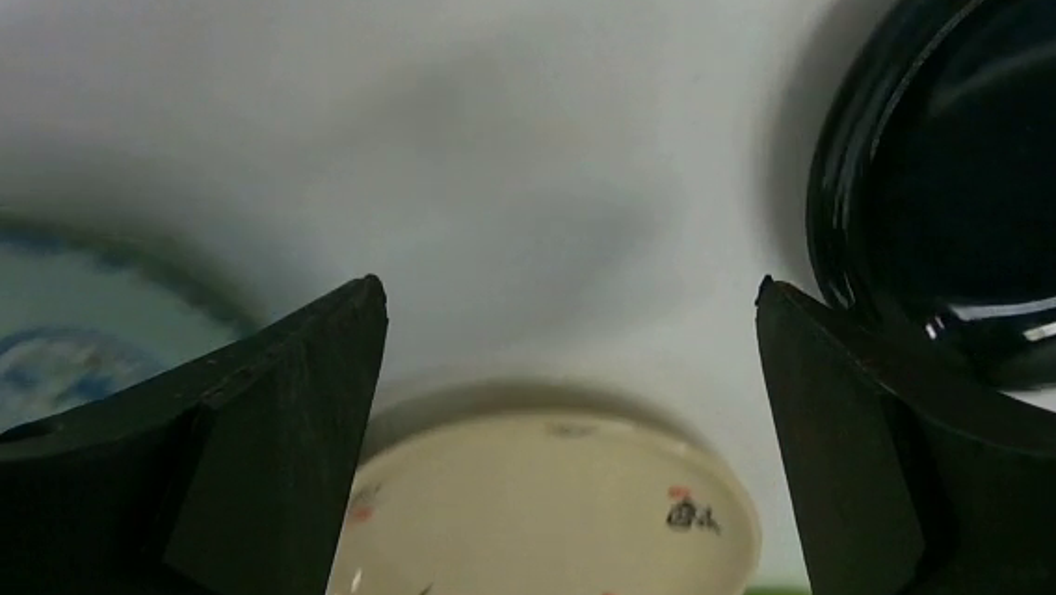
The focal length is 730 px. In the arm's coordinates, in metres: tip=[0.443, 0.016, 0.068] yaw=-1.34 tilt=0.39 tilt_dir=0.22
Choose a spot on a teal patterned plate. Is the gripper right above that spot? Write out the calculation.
Teal patterned plate: at (75, 339)
Spot straight below the gripper: (574, 197)
Error right in the picture ≈ -0.139 m
Error up in the picture ≈ -0.038 m
Picture right, in the arm's axes = (cos(yaw), sin(yaw)) = (cos(-1.34), sin(-1.34)) = (0.229, -0.973)
Picture up, in the arm's axes = (-sin(yaw), cos(yaw)) = (0.973, 0.229)
Move = error right × picture right + error up × picture up = -0.139 × (0.229, -0.973) + (-0.038) × (0.973, 0.229) = (-0.069, 0.127) m
Target = tip + move = (0.443, 0.016) + (-0.069, 0.127) = (0.374, 0.143) m
Distance to move = √((-0.069)² + 0.127²) = 0.145 m
Lined up (within 0.02 m)? 0.145 ≥ 0.02, so no
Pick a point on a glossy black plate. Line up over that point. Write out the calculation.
Glossy black plate: at (1042, 171)
Spot straight below the gripper: (574, 197)
Error right in the picture ≈ 0.122 m
Error up in the picture ≈ 0.005 m
Picture right, in the arm's axes = (cos(yaw), sin(yaw)) = (cos(-1.34), sin(-1.34)) = (0.229, -0.973)
Picture up, in the arm's axes = (-sin(yaw), cos(yaw)) = (0.973, 0.229)
Move = error right × picture right + error up × picture up = 0.122 × (0.229, -0.973) + 0.005 × (0.973, 0.229) = (0.033, -0.118) m
Target = tip + move = (0.443, 0.016) + (0.033, -0.118) = (0.476, -0.102) m
Distance to move = √(0.033² + (-0.118)²) = 0.123 m
Lined up to begin with (within 0.02 m)? 0.123 ≥ 0.02, so no
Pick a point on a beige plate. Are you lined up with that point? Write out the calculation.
Beige plate: at (541, 530)
Spot straight below the gripper: (574, 197)
Error right in the picture ≈ -0.016 m
Error up in the picture ≈ -0.138 m
Picture right, in the arm's axes = (cos(yaw), sin(yaw)) = (cos(-1.34), sin(-1.34)) = (0.229, -0.973)
Picture up, in the arm's axes = (-sin(yaw), cos(yaw)) = (0.973, 0.229)
Move = error right × picture right + error up × picture up = -0.016 × (0.229, -0.973) + (-0.138) × (0.973, 0.229) = (-0.138, -0.016) m
Target = tip + move = (0.443, 0.016) + (-0.138, -0.016) = (0.305, 0.000) m
Distance to move = √((-0.138)² + (-0.016)²) = 0.139 m
Lined up (within 0.02 m)? 0.139 ≥ 0.02, so no
